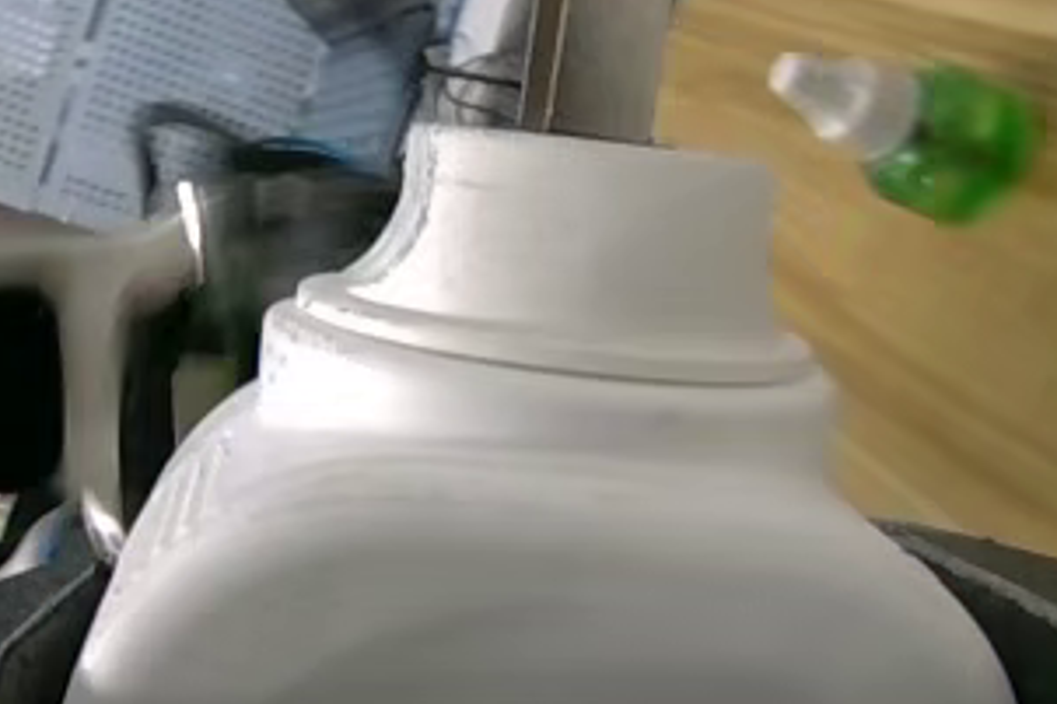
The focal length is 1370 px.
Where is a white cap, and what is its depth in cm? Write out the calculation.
Position in the image: (859, 103)
Endpoints: (771, 91), (915, 119)
Span in pixels = √((915 - 771)² + (119 - 91)²) = 147 px
Real span ≈ 4.4 cm
Distance = focal length · real span / span in pixels = 1370 · 4.4 / 147 = 41.0 cm
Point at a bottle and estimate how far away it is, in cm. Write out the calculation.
Position in the image: (939, 131)
Endpoints: (771, 73), (1024, 175)
Span in pixels = √((1024 - 771)² + (175 - 73)²) = 273 px
Real span ≈ 8.4 cm
Distance = focal length · real span / span in pixels = 1370 · 8.4 / 273 = 42.2 cm
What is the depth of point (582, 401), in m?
0.076
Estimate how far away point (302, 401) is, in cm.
8.4
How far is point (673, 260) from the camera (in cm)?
7.7
